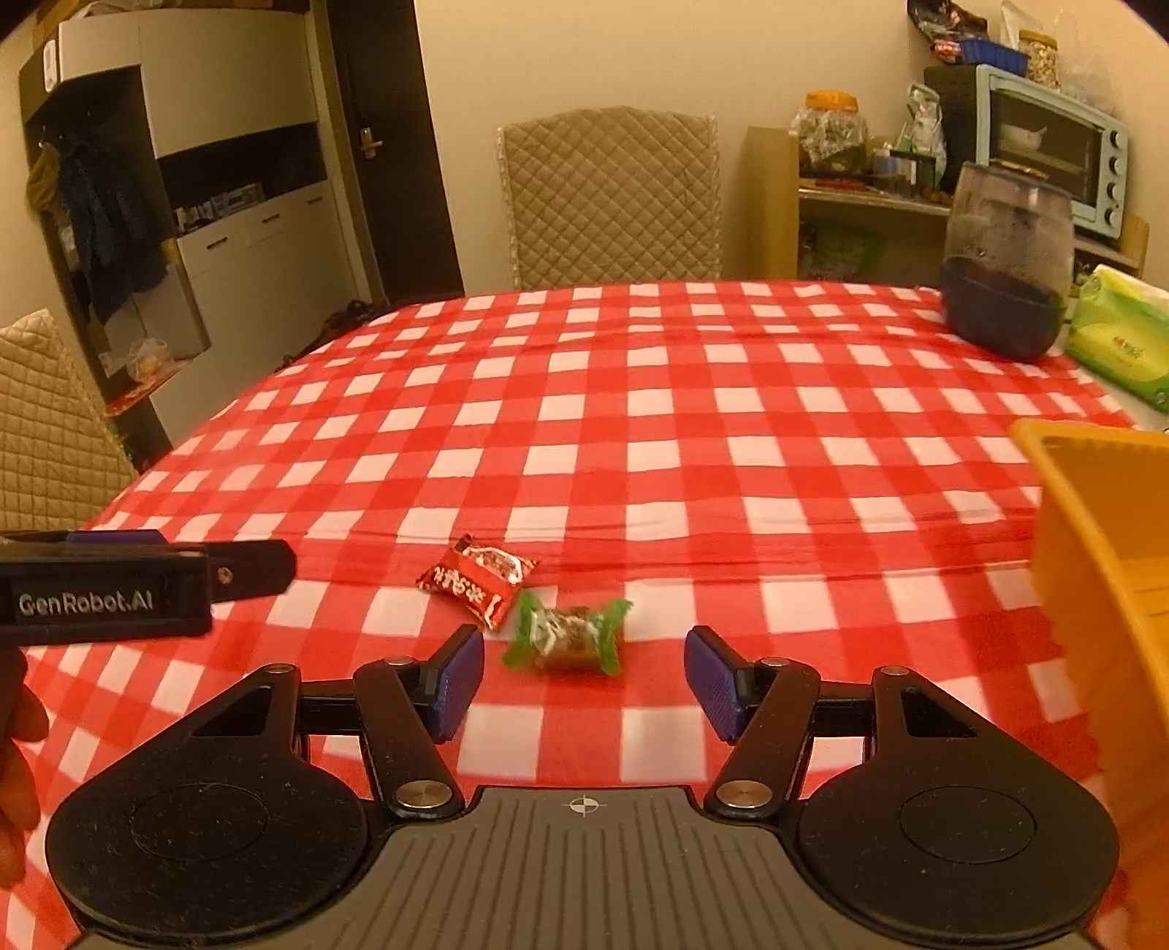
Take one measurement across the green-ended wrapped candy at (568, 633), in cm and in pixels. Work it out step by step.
Real span ≈ 4.0 cm
Opposite edges: (512, 629), (622, 638)
Span in the image = √((622 − 512)² + (638 − 629)²) = 110 px
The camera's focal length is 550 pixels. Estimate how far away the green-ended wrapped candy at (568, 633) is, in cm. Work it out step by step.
Depth = focal length × real span / span in the image = 550 × 4.0 / 110 = 20.0 cm
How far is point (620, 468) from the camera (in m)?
0.28
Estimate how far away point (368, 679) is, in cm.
8.7
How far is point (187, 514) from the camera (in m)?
0.30
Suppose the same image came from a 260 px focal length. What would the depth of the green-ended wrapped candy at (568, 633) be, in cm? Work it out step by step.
Depth = focal length × real span / span in the image = 260 × 4.0 / 110 = 9.5 cm
